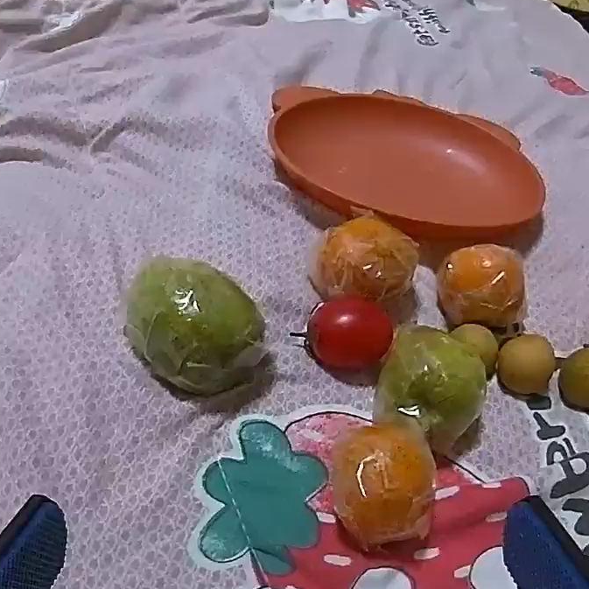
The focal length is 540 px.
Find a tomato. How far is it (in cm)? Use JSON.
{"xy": [350, 331], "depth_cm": 20.4}
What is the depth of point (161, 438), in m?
0.182
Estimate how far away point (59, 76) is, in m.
0.305
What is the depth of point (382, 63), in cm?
38.0
